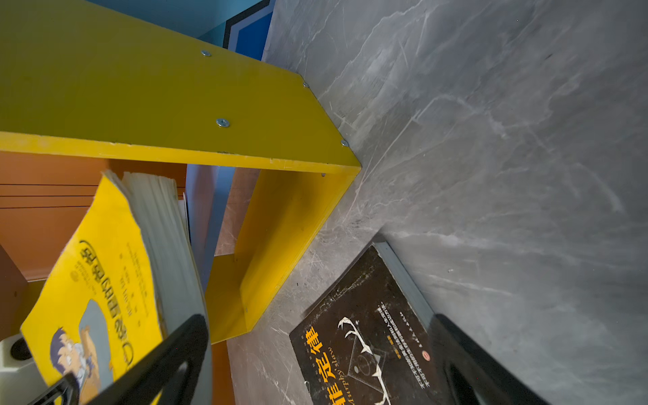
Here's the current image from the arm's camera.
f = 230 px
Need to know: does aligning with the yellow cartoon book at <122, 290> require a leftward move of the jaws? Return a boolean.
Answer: True
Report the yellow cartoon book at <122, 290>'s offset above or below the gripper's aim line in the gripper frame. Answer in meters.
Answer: 0.043 meters down
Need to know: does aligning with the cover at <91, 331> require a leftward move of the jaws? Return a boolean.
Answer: True
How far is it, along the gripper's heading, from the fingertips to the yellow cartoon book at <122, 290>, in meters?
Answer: 0.058 meters
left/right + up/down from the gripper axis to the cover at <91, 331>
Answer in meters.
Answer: 0.189 meters left, then 0.095 meters down
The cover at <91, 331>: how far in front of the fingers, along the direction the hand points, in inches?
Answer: 2.5 inches
